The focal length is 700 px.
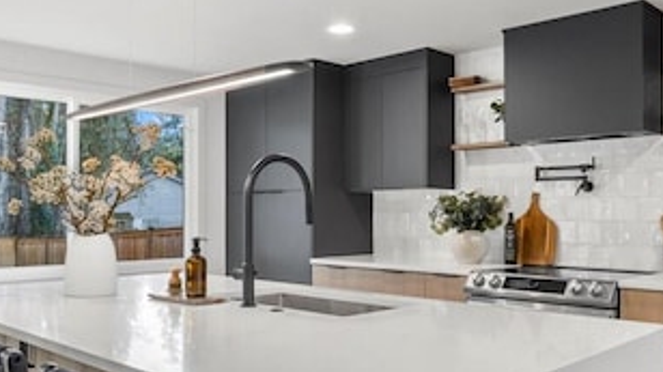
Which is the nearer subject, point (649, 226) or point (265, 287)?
point (265, 287)

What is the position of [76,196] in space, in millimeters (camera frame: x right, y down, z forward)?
(-927, 42, 2561)

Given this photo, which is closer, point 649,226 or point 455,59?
point 649,226

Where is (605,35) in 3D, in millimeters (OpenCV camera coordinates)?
(1373, -749, 3557)

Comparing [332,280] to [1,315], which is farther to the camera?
[332,280]

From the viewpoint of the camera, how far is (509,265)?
4061 mm

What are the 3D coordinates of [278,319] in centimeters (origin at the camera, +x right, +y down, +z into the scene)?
(-15, 39, 204)

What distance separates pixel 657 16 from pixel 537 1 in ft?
2.09

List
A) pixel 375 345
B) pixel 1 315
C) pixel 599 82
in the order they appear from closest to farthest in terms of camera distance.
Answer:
pixel 375 345 → pixel 1 315 → pixel 599 82

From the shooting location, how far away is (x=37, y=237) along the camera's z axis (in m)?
4.51

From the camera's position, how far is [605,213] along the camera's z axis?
151 inches

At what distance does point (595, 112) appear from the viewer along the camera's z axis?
358 cm

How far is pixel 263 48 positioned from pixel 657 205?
96.9 inches

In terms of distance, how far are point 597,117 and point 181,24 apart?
7.44ft

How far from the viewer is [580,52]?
12.0ft

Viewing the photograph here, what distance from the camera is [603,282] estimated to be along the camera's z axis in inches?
125

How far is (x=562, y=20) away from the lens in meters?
3.74

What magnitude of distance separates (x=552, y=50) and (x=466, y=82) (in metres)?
0.73

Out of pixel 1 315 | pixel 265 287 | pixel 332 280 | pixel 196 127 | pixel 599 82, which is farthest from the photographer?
pixel 196 127

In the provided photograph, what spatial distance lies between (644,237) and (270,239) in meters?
2.56

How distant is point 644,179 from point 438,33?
4.58 ft

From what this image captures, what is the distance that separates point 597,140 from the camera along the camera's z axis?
3.88 meters

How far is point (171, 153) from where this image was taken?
5.33 m
